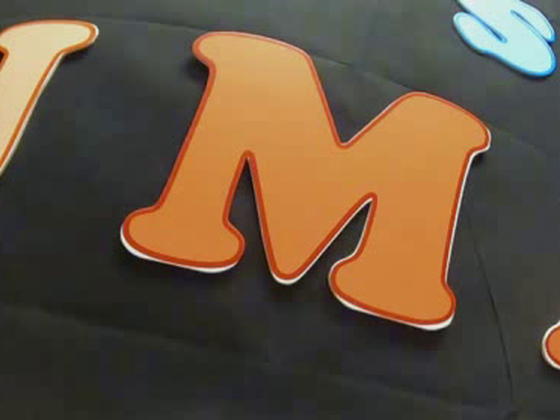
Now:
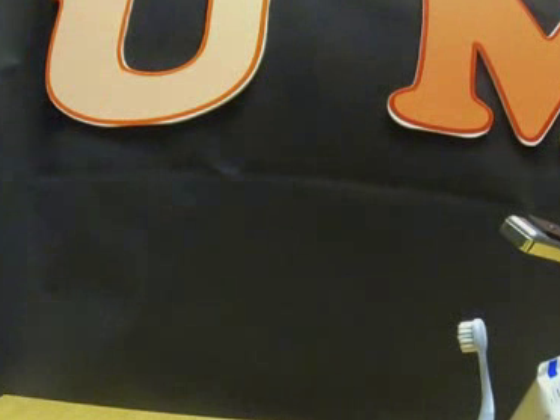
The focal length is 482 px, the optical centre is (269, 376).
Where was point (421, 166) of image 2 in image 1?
[152, 303]
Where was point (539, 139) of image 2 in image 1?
[299, 276]
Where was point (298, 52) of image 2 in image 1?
[48, 156]
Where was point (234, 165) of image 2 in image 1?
out of view
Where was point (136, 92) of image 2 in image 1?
out of view
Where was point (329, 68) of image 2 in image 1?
[73, 180]
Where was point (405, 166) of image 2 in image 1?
[134, 302]
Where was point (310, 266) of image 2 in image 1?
[13, 400]
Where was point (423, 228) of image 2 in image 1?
[137, 370]
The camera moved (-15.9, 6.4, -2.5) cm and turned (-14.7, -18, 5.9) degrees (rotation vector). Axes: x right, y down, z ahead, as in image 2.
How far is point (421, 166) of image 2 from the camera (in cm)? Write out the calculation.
Match in image 1: (152, 303)
Lens distortion: too large to triangulate
Estimated depth ≈ 46.5 cm
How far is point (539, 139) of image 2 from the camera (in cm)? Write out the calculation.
Match in image 1: (299, 276)
Lens distortion: too large to triangulate
Estimated depth ≈ 43.4 cm
